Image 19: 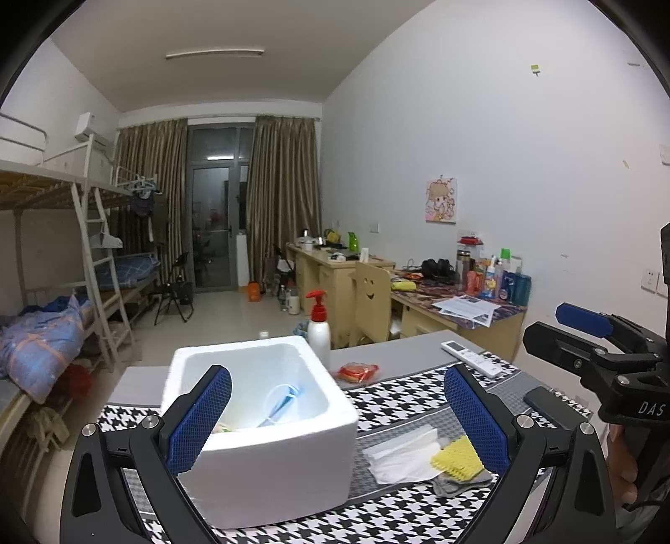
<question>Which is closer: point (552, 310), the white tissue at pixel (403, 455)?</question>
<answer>The white tissue at pixel (403, 455) is nearer.</answer>
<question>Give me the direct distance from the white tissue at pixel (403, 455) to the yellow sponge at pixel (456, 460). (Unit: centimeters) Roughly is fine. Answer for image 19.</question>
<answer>~7 cm</answer>
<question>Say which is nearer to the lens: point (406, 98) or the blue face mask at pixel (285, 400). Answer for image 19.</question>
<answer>The blue face mask at pixel (285, 400) is closer to the camera.</answer>
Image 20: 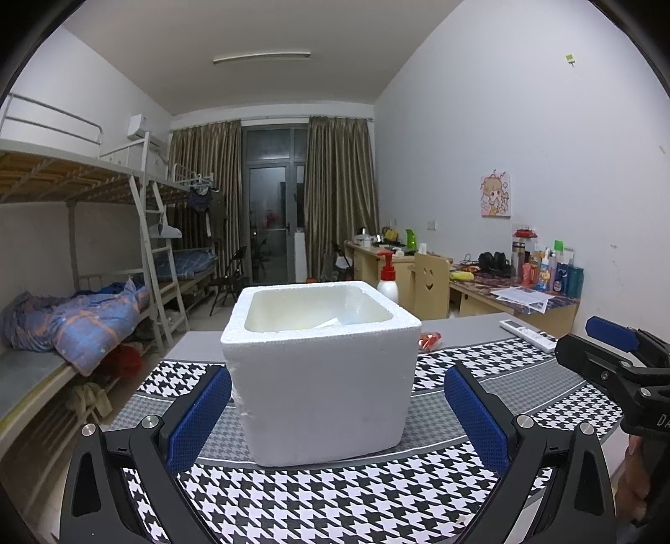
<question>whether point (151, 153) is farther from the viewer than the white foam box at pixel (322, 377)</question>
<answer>yep</answer>
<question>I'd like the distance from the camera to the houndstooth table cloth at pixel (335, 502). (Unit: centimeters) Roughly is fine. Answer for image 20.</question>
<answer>Close to 19 cm.</answer>
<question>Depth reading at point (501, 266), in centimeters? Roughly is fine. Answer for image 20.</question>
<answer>127 cm from the camera.</answer>
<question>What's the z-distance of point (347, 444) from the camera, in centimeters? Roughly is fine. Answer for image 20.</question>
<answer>Depth: 23 cm.</answer>
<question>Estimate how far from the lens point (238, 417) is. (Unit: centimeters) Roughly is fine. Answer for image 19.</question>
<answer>It's 31 cm away.</answer>
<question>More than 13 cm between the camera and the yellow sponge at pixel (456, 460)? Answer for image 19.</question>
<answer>yep</answer>
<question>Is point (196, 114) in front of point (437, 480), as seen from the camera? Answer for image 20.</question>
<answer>nope</answer>
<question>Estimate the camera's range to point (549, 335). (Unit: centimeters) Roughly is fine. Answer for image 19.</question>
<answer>Point (549, 335) sits about 10 cm away.</answer>
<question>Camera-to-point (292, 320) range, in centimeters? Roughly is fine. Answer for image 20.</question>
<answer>Somewhere near 35 cm.</answer>
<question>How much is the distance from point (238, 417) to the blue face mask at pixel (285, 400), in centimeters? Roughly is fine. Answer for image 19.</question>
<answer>About 10 cm.</answer>
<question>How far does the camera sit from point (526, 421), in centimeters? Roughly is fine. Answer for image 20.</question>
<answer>About 6 cm.</answer>
